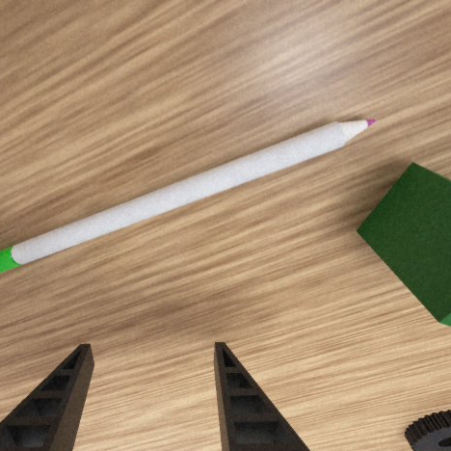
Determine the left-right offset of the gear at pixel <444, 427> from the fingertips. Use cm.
Close to 15.9 cm to the right.

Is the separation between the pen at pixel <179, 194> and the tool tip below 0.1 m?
yes

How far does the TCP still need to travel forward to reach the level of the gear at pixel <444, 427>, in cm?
It's 1.6 cm.

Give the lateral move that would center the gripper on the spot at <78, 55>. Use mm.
Maybe 16 mm to the left.

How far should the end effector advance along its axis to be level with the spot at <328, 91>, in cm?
Close to 1.4 cm.

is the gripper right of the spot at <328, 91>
no

